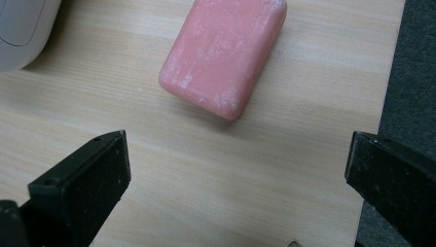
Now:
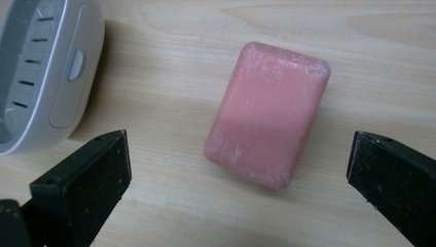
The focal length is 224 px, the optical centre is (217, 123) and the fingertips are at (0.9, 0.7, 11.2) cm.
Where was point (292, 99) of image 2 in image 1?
[246, 28]
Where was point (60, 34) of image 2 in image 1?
out of view
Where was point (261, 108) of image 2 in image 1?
[216, 35]
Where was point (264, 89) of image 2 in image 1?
[220, 17]
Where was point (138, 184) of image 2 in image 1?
[99, 119]
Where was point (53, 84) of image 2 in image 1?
out of view
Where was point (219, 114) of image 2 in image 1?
[176, 41]
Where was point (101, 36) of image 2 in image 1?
out of view
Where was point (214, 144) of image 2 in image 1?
[167, 69]
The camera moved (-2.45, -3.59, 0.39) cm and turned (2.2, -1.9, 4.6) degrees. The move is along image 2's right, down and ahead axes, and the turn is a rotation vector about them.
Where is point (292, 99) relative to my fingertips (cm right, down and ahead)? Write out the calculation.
In image 1: (246, 28)
Lens distortion: small
Corrected for the turn = (246, 28) rotated by (-2.2, 1.9, -4.6) degrees = (246, 35)
Parallax in y = 35 - 99 = -64 px
Pixels from centre = 35 - 123 = -88 px
Depth = (focal length * move down - pixels from centre * move ahead) / parallax = (224 * (-3.59) - (-88) * 0.39) / (-64) = (-804.16 - (-34.32)) / (-64) = -769.84 / (-64) = 12.0 cm
Right of the camera = (x - centre x) * depth / focal length = (292 - 217) * 12.0 / 224 = 4.0 cm
Down from the camera = (y - centre y) * depth / focal length = (99 - 123) * 12.0 / 224 = -1.3 cm
From the fingertips = (right, down, depth) - fingertips = (4.0, -1.3, 12.0) - (0.9, 0.7, 11.2) = (3.1, -2.0, 0.8) cm
Between the fingers? maybe
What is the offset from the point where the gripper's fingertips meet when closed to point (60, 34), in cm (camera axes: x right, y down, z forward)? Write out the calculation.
In image 1: out of view, so can't triangulate
Estimated depth: about 13.0 cm
Right of the camera = (x - centre x) * depth / focal length = (60 - 217) * 13.0 / 224 = -9.1 cm
Down from the camera = (y - centre y) * depth / focal length = (34 - 123) * 13.0 / 224 = -5.2 cm
From the fingertips = (right, down, depth) - fingertips = (-9.1, -5.2, 13.0) - (0.9, 0.7, 11.2) = (-10.0, -5.9, 1.8) cm
Between the fingers? no
